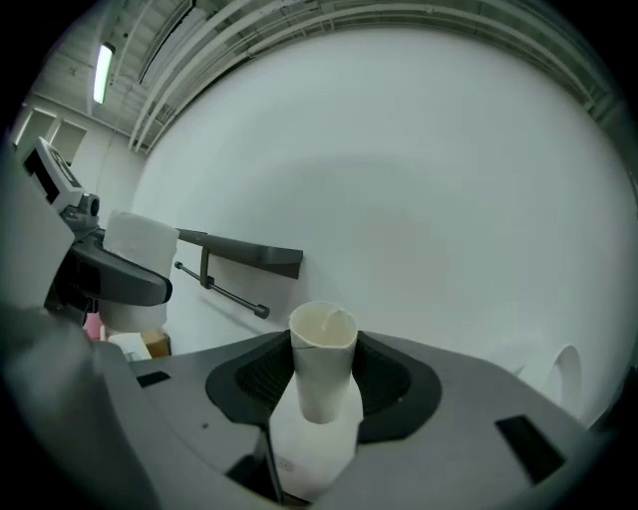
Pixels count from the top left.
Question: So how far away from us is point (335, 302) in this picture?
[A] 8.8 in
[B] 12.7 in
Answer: [A]

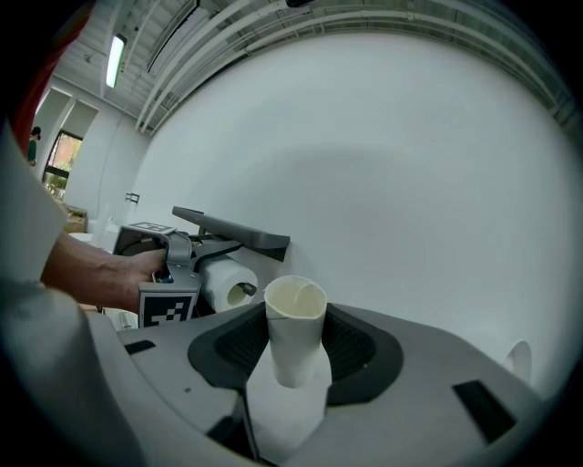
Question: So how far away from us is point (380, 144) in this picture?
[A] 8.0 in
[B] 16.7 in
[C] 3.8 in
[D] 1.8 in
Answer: [A]

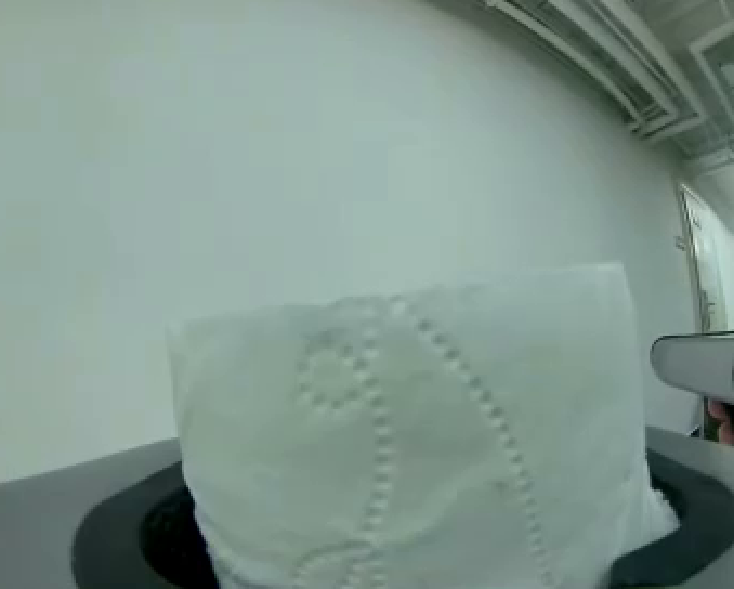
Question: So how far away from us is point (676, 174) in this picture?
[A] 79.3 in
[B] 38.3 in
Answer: [A]

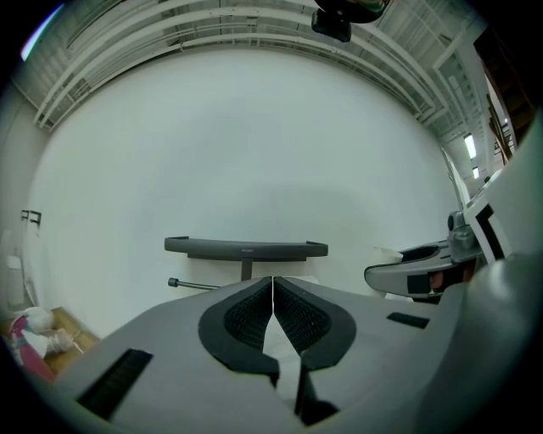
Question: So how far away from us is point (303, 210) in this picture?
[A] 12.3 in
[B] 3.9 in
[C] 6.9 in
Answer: [A]

